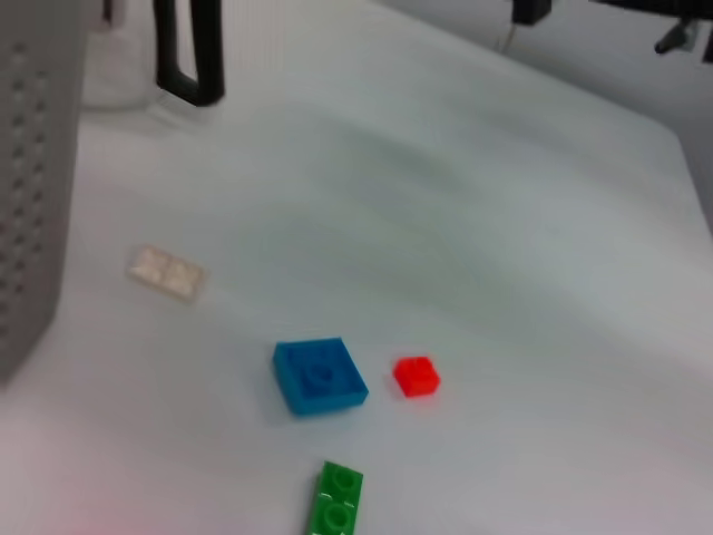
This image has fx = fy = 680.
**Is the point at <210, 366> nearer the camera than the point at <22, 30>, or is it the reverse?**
The point at <22, 30>.

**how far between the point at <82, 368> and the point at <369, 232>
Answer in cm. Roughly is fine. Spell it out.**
Nineteen centimetres.

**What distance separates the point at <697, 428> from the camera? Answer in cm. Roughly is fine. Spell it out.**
Thirty-six centimetres.

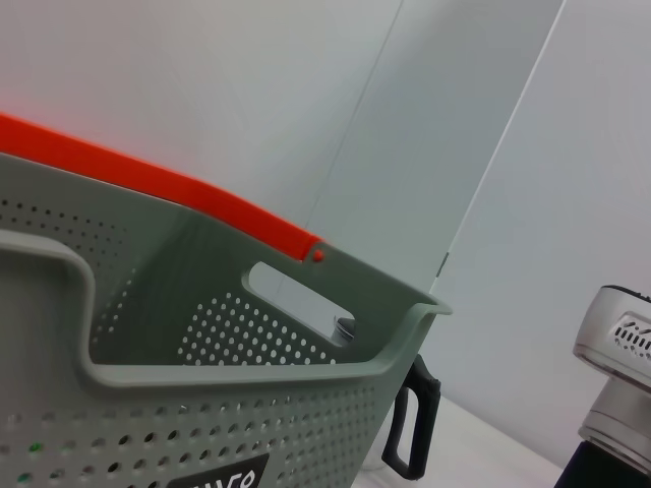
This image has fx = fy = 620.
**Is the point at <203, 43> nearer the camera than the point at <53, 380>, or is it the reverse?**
The point at <53, 380>.

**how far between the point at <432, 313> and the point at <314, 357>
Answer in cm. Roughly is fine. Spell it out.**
Thirteen centimetres.

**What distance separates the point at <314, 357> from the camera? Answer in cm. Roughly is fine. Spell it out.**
Forty-five centimetres.

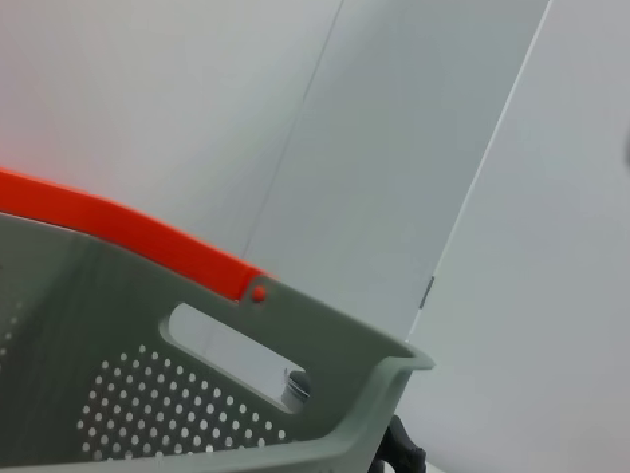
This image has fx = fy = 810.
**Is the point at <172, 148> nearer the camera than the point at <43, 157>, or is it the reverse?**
The point at <43, 157>.

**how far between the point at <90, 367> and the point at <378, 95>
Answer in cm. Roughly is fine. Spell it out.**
Thirty-eight centimetres.

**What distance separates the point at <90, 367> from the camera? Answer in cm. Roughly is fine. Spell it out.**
Fifty centimetres.

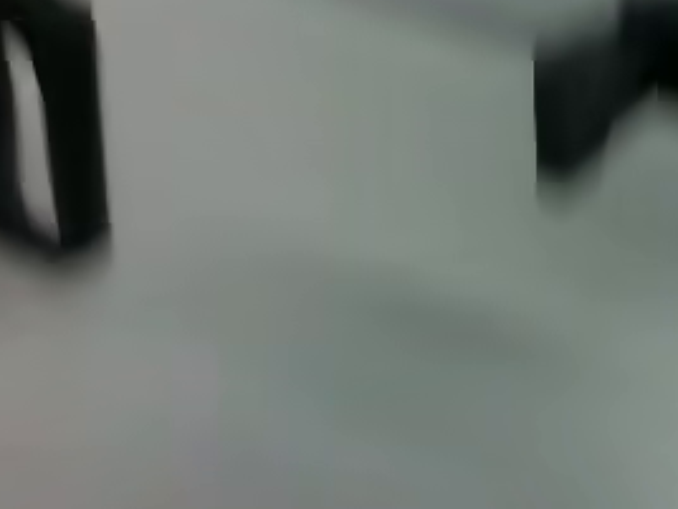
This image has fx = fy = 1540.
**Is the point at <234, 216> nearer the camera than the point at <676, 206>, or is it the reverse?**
The point at <234, 216>.

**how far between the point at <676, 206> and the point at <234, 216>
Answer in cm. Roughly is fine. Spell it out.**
Twenty-two centimetres.

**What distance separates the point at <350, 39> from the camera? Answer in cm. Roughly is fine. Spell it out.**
Seventy-eight centimetres.

